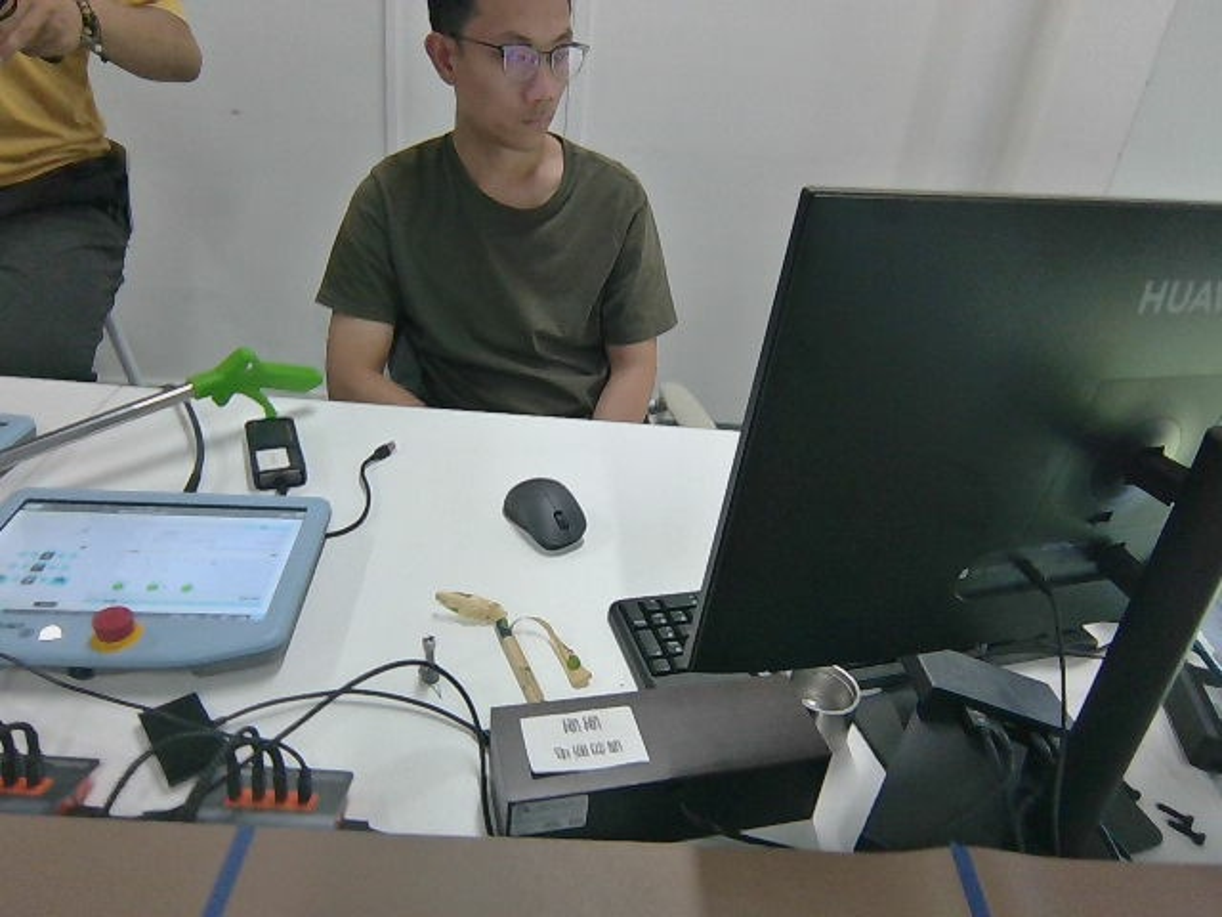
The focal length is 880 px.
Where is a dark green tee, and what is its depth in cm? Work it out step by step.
Position in the image: (506, 300)
Edge pixels: (330, 261), (667, 286)
Span in pixels = sqrt((667 - 330)^2 + (286 - 261)^2) = 338 px
Real span: about 49.6 cm
Distance = focal length * real span / span in pixels = 880 * 49.6 / 338 = 129.1 cm
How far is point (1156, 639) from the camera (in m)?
0.534
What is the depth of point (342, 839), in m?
0.475
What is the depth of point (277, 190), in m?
2.164
